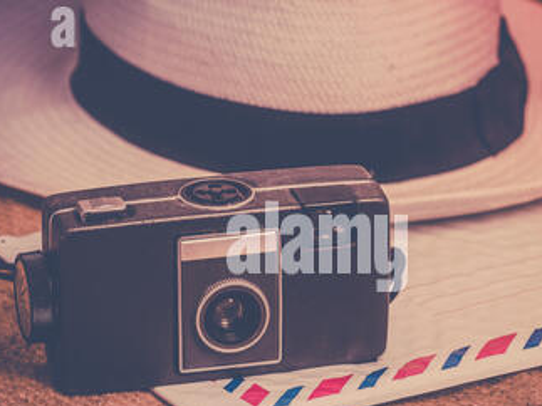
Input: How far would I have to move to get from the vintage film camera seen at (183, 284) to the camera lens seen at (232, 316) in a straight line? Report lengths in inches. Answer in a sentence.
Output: I'd say 1.0 inches.
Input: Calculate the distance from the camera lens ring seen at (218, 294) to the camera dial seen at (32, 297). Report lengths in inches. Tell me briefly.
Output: Best guess: 2.2 inches.
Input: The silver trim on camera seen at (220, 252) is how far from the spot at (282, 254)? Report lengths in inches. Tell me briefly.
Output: Approximately 0.8 inches.
